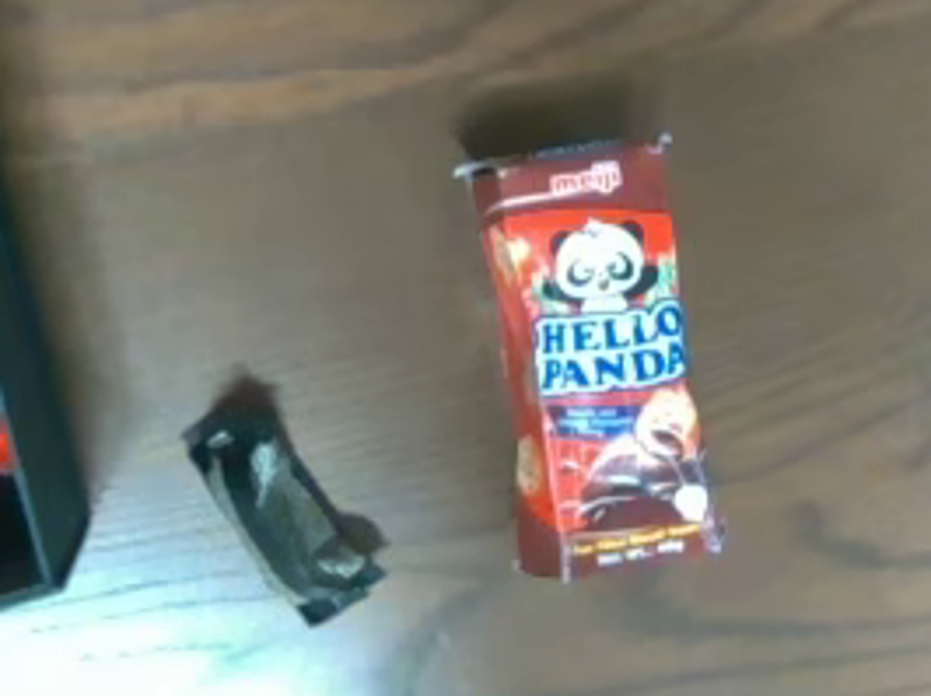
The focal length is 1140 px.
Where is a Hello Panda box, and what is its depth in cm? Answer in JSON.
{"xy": [579, 232], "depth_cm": 37.5}
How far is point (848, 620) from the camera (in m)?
0.446
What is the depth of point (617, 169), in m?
0.379
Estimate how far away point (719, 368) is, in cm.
43.7
